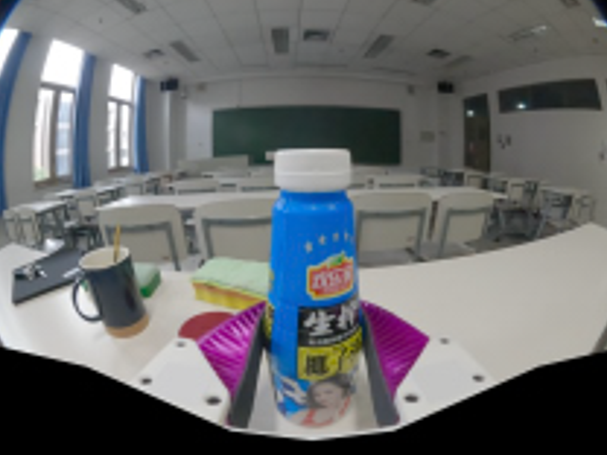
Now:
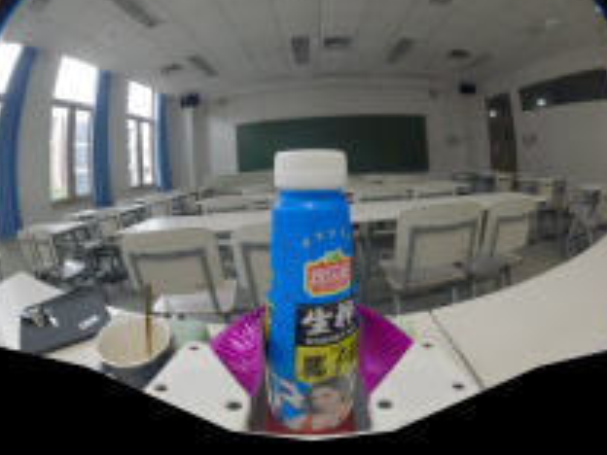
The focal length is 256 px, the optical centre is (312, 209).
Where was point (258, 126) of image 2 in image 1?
[234, 113]
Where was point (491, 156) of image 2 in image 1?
[465, 153]
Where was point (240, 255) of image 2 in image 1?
[203, 230]
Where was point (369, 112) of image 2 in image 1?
[344, 104]
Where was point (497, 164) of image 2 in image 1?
[470, 162]
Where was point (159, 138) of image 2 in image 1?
[137, 121]
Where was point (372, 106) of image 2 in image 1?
[348, 98]
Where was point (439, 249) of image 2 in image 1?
[385, 234]
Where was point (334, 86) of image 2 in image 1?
[311, 76]
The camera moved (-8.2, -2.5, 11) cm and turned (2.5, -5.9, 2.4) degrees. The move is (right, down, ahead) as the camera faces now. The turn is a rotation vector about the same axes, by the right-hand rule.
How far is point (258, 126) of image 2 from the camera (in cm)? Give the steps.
Same point in image 1: (234, 113)
Lens distortion: too large to triangulate
Depth ≈ 594.5 cm
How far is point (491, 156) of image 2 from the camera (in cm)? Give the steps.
Same point in image 1: (465, 153)
Lens distortion: too large to triangulate
Depth ≈ 528.6 cm
